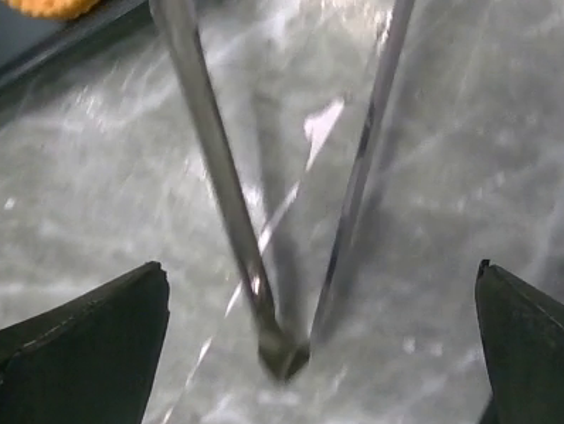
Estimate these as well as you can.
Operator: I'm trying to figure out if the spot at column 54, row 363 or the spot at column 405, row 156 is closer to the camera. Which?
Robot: That's the spot at column 54, row 363.
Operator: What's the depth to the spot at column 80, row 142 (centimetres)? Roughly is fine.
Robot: The depth is 23 centimeters.
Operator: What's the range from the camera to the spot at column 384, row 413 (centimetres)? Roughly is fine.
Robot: The camera is 23 centimeters from the spot at column 384, row 413.
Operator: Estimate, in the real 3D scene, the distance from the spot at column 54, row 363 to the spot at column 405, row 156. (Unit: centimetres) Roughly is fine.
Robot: approx 14 centimeters
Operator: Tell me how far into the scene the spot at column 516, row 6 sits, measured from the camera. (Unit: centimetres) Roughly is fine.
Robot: That's 18 centimeters.
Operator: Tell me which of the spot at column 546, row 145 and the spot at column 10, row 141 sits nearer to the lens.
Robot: The spot at column 546, row 145, by the look of it.
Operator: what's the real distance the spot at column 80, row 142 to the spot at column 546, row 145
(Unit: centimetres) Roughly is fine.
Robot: I'd say 18 centimeters.
